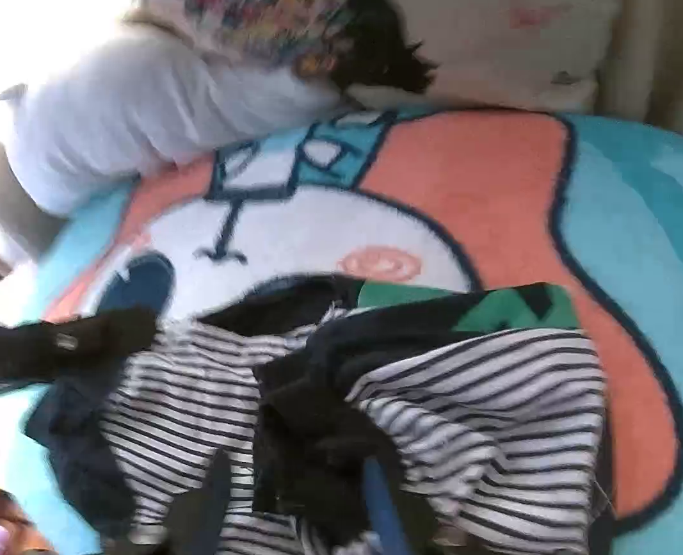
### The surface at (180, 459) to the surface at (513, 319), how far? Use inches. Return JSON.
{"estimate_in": 6.7}

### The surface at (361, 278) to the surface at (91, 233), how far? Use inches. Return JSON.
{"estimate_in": 14.0}

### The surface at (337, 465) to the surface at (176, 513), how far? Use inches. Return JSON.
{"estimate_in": 2.6}

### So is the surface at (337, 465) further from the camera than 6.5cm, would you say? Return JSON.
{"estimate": true}

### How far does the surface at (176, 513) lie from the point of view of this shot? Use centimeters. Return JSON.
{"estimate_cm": 7.5}

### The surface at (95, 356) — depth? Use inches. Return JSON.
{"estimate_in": 4.9}

